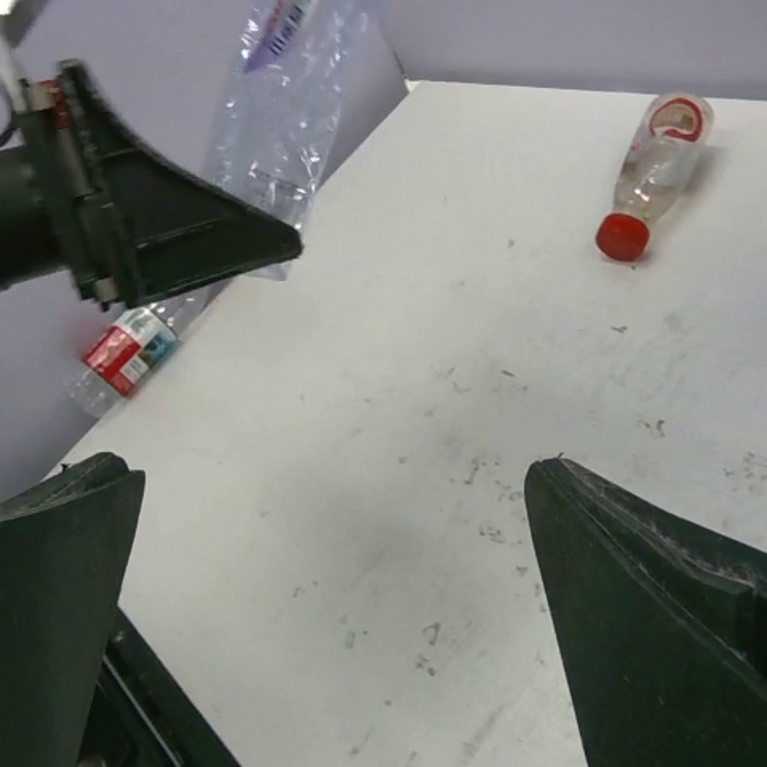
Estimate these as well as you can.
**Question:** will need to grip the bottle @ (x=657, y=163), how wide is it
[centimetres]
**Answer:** 5.4 cm

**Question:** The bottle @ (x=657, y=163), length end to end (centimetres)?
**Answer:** 15.0 cm

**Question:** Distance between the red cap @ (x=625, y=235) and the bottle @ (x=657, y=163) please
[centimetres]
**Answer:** 6.5 cm

